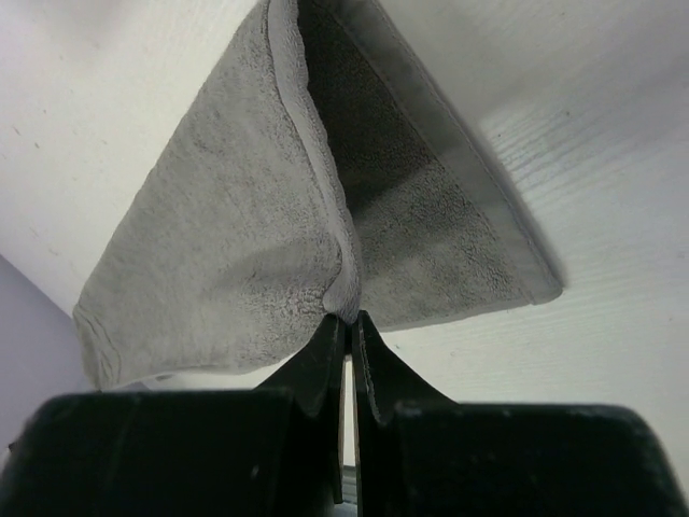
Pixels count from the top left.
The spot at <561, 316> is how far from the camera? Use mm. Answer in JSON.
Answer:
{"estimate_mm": 211}
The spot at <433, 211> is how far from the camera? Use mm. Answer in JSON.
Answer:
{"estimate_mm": 208}
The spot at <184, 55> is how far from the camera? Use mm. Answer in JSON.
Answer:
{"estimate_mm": 230}
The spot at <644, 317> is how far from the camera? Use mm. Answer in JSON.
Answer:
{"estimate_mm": 187}
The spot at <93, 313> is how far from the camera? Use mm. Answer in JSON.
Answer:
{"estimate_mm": 511}
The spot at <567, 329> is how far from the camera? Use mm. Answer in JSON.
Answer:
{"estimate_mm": 214}
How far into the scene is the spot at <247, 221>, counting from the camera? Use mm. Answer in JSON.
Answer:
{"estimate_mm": 243}
